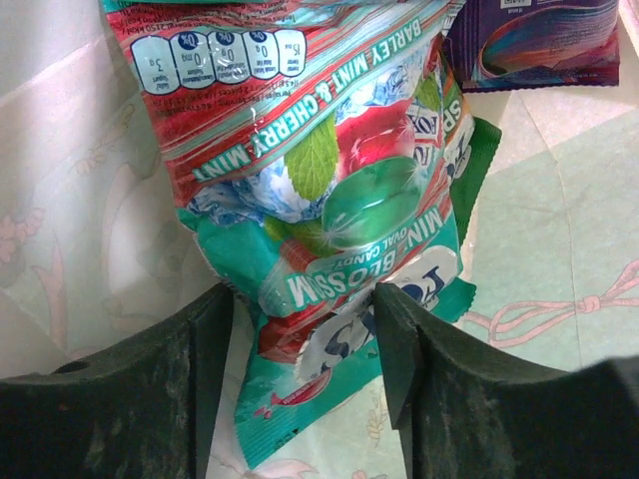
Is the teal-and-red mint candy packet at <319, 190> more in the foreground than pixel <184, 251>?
Yes.
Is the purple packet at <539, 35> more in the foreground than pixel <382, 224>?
No.
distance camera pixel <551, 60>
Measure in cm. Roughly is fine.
Its depth is about 18 cm.
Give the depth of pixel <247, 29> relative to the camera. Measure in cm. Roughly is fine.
Estimated at 9 cm.
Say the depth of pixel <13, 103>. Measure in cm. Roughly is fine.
I'd estimate 12 cm.
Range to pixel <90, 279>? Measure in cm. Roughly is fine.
13 cm or so.
